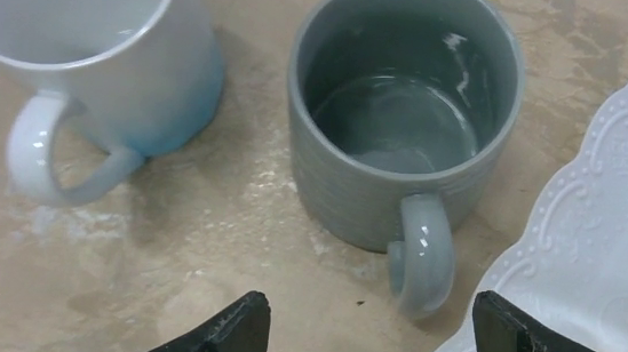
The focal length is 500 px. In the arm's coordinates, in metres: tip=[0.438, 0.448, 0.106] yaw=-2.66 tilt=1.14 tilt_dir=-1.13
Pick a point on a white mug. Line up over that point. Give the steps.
White mug: pixel (98, 34)
Spot straight below the gripper: (357, 327)
Error right in the image ≈ -0.136 m
Error up in the image ≈ 0.148 m
Image right, in the arm's axes = (cos(yaw), sin(yaw)) = (cos(-2.66), sin(-2.66)) = (-0.886, -0.463)
Image up, in the arm's axes = (-sin(yaw), cos(yaw)) = (0.463, -0.886)
Move = error right × image right + error up × image up = -0.136 × (-0.886, -0.463) + 0.148 × (0.463, -0.886) = (0.189, -0.068) m
Goal = tip + move = (0.438, 0.448) + (0.189, -0.068) = (0.627, 0.380) m
Length of the move = √(0.189² + (-0.068)²) = 0.201 m
Lined up before the move (within 0.02 m)? 0.201 ≥ 0.02, so no
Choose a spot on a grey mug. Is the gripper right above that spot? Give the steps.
Grey mug: pixel (405, 76)
Spot straight below the gripper: (357, 327)
Error right in the image ≈ 0.022 m
Error up in the image ≈ 0.122 m
Image right, in the arm's axes = (cos(yaw), sin(yaw)) = (cos(-2.66), sin(-2.66)) = (-0.886, -0.463)
Image up, in the arm's axes = (-sin(yaw), cos(yaw)) = (0.463, -0.886)
Move = error right × image right + error up × image up = 0.022 × (-0.886, -0.463) + 0.122 × (0.463, -0.886) = (0.037, -0.118) m
Goal = tip + move = (0.438, 0.448) + (0.037, -0.118) = (0.475, 0.330) m
Length of the move = √(0.037² + (-0.118)²) = 0.124 m
Lined up (within 0.02 m)? 0.124 ≥ 0.02, so no
